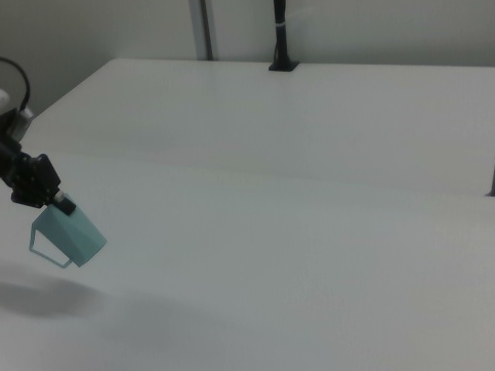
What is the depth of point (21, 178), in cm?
99.2
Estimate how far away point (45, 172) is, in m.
0.980
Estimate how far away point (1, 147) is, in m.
0.973
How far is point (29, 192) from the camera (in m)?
1.010
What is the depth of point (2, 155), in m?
0.971
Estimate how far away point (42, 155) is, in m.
0.975
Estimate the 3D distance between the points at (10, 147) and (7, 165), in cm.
3.3
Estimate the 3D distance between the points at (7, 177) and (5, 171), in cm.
1.3
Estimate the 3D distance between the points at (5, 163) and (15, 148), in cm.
3.0
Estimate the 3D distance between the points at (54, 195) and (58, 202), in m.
0.014
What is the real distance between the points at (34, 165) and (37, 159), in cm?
1.1
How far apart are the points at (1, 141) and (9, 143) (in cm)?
1.3
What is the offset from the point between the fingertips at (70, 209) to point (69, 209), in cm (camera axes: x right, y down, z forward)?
0.0, 0.0, -1.0
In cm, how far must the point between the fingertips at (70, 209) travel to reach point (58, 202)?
2.4
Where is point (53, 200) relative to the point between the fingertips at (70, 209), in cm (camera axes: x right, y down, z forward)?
-2.3, -1.5, -1.6
